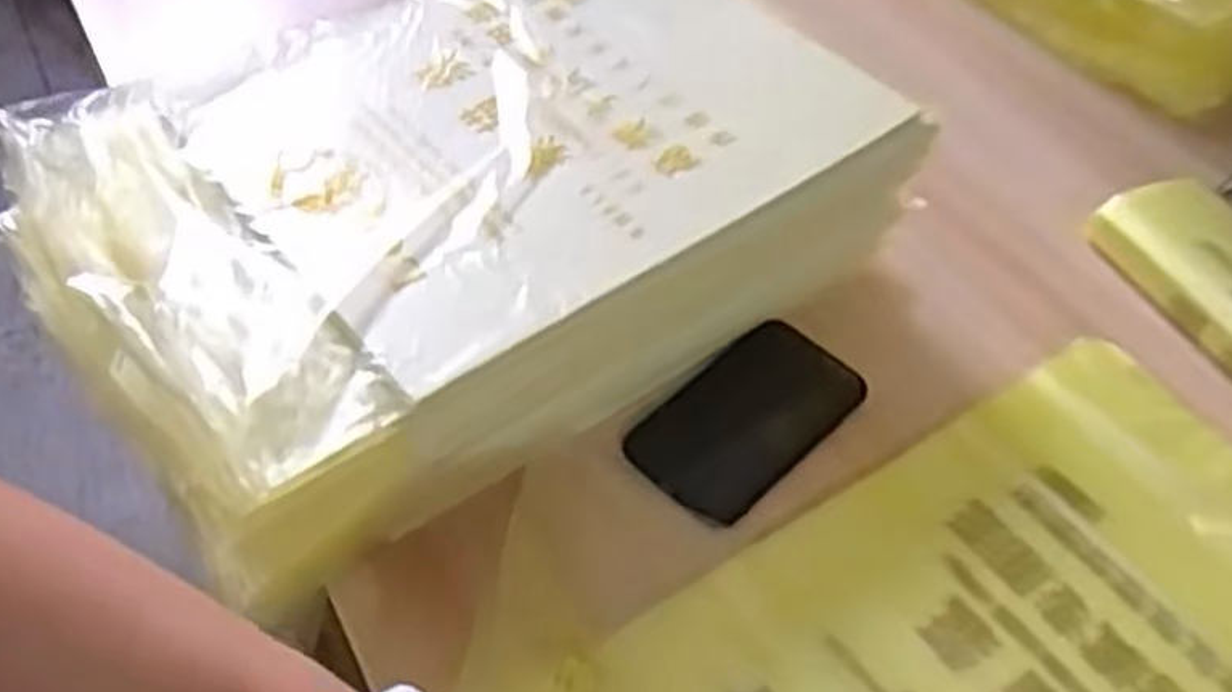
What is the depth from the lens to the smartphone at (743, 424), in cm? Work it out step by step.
Opposite edges: (665, 495), (823, 347)
Physical size across the line of sight ≈ 13.0 cm
Size in the image = √((823 − 665)² + (495 − 347)²) = 216 px
Focal length ≈ 1190 px
Distance from the camera = focal length × physical size / size in the image = 1190 × 13.0 / 216 = 71.6 cm
